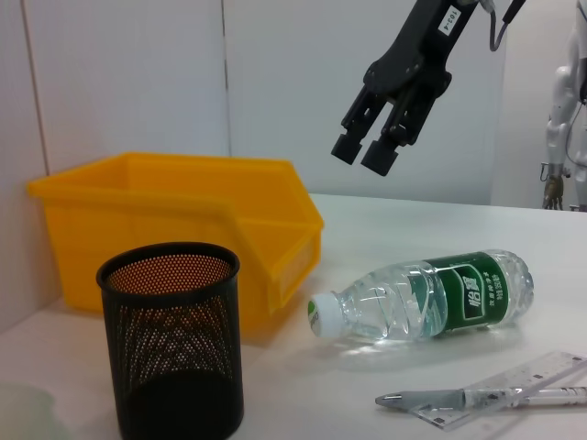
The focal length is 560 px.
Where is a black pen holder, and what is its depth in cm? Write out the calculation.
Pixel: (175, 340)
Opposite edges: (107, 343), (239, 339)
Apparent span = sqrt((239 - 107)**2 + (343 - 339)**2) = 132 px
True span ~ 7.7 cm
Distance = focal length * true span / apparent span = 560 * 7.7 / 132 = 32.7 cm
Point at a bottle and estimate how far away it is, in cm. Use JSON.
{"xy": [431, 297], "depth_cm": 42.5}
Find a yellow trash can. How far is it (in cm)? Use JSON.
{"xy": [184, 211], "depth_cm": 42.7}
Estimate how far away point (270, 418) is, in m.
0.360
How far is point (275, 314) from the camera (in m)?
0.493
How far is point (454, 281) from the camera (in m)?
0.428
